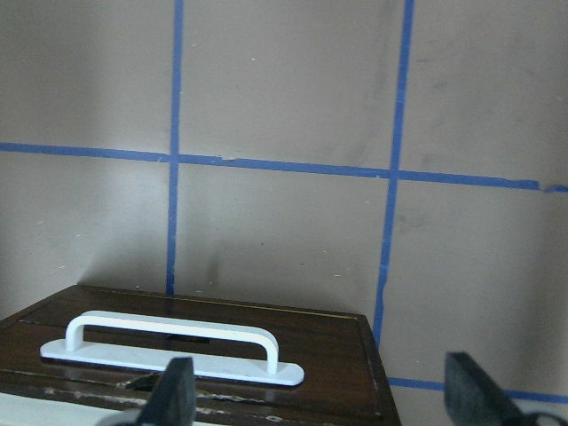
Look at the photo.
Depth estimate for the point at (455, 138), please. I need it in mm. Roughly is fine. Approx. 436 mm
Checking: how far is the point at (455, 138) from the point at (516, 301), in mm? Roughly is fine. Approx. 192 mm
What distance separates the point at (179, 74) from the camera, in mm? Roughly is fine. Approx. 449 mm
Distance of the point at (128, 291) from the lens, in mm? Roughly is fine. Approx. 481 mm
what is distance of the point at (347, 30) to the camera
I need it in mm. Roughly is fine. Approx. 430 mm
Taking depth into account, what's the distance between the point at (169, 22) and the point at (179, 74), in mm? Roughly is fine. Approx. 55 mm
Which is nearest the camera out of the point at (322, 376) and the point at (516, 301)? The point at (322, 376)
